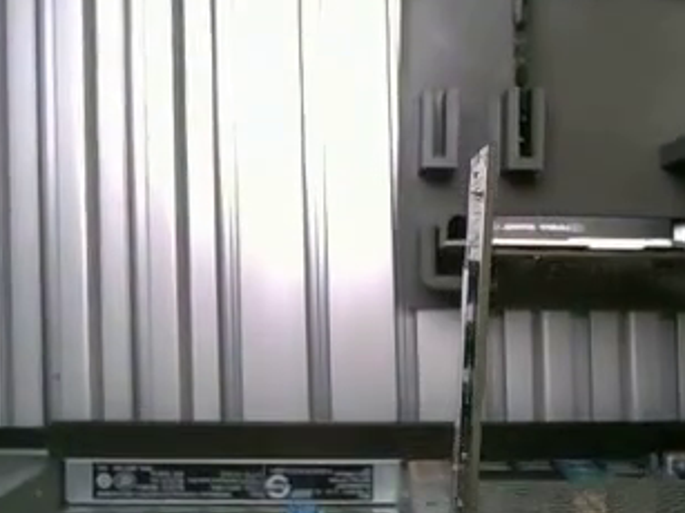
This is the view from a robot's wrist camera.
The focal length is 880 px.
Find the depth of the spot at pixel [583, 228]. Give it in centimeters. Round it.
I'd say 31cm.
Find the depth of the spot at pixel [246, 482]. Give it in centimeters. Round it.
I'd say 38cm.
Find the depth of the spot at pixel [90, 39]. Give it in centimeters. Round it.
I'd say 40cm.
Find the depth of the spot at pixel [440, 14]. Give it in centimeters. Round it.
I'd say 39cm.
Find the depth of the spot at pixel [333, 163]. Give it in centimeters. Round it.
I'd say 40cm.
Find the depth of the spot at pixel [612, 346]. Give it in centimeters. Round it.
I'd say 39cm.
